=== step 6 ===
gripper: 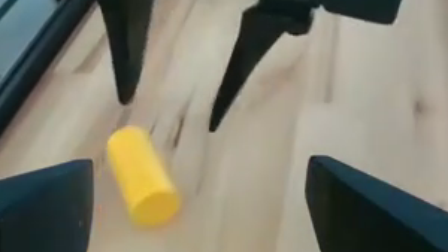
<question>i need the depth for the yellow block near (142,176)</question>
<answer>29 centimeters</answer>
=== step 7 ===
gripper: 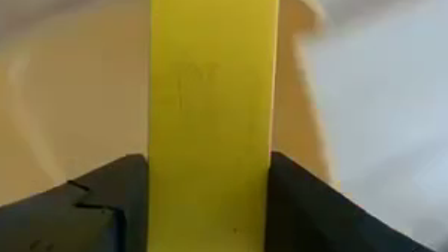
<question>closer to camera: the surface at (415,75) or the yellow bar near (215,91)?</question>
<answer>the yellow bar near (215,91)</answer>
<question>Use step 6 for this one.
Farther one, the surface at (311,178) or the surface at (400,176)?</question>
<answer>the surface at (400,176)</answer>
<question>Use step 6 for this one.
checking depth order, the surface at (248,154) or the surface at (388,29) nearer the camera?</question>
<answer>the surface at (248,154)</answer>
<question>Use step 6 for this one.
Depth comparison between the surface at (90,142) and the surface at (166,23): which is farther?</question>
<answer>the surface at (166,23)</answer>
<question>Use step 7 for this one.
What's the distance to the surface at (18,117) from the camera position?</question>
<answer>17 centimeters</answer>
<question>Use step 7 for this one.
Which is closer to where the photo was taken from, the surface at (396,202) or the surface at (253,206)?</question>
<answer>the surface at (253,206)</answer>
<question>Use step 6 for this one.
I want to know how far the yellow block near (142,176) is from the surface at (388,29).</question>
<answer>23 centimeters</answer>
